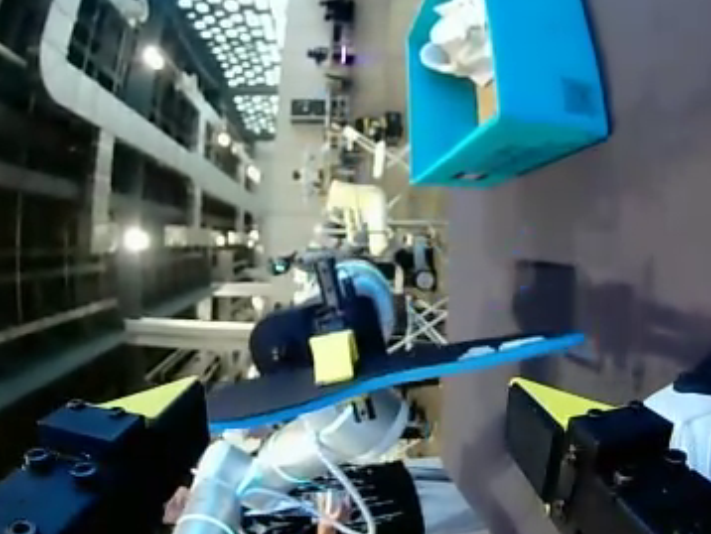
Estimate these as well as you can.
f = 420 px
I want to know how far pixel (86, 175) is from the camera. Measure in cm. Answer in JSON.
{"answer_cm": 505.5}

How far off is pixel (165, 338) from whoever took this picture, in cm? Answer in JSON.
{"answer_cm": 615.5}

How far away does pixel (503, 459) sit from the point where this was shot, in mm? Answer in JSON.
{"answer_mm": 637}

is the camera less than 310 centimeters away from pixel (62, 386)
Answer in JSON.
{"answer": false}

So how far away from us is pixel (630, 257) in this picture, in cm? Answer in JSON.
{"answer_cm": 36.1}

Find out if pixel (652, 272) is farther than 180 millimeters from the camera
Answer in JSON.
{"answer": true}

